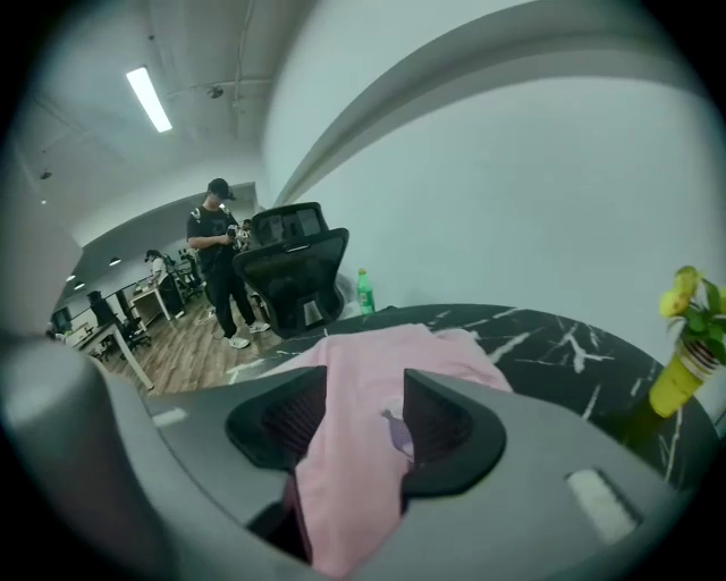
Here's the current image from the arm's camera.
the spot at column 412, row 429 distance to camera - 78 mm
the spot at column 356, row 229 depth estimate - 1101 mm
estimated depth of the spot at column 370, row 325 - 323 mm
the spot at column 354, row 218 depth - 1082 mm
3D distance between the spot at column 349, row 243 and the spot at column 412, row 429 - 1225 mm
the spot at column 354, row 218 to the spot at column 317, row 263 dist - 484 mm
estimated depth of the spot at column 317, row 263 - 776 mm
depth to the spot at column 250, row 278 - 648 mm
